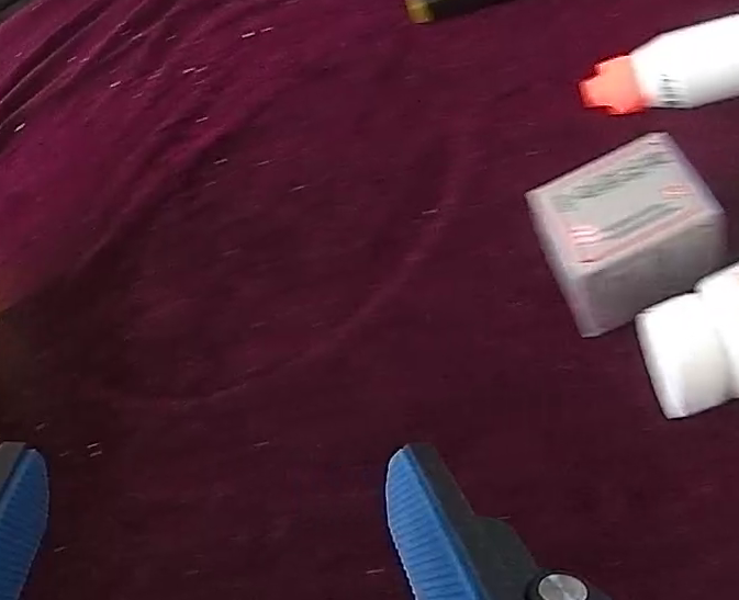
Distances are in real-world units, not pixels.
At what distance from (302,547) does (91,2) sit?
513 millimetres

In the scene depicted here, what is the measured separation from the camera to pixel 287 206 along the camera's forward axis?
0.926ft

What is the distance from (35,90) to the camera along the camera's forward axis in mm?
486

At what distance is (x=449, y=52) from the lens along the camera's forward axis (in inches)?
11.46

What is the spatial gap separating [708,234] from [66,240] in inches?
12.35

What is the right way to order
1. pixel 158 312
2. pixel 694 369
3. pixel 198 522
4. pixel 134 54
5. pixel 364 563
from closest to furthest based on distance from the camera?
pixel 694 369 < pixel 364 563 < pixel 198 522 < pixel 158 312 < pixel 134 54

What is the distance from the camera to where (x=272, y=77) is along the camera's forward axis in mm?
341

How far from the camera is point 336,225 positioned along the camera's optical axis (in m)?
0.27

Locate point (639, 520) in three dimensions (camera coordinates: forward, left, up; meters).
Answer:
(0.164, -0.074, -0.057)

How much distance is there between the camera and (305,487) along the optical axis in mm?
209

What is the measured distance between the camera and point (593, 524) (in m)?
0.17

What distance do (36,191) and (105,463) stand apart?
22.5 centimetres

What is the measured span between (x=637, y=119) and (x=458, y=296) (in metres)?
0.10

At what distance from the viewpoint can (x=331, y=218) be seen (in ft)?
0.88

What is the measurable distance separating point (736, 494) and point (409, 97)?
206mm

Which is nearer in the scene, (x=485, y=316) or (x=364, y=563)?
(x=364, y=563)

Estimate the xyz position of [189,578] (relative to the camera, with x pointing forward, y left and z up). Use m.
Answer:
(0.206, 0.056, -0.093)

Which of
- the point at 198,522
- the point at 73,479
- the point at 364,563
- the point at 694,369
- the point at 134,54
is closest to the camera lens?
the point at 694,369

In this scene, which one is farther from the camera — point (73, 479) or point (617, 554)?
point (73, 479)

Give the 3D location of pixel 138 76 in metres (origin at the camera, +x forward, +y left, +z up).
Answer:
(0.410, 0.147, 0.148)

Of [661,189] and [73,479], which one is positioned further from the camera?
[73,479]

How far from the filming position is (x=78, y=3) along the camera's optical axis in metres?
0.56

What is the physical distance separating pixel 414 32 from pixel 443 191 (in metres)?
0.10
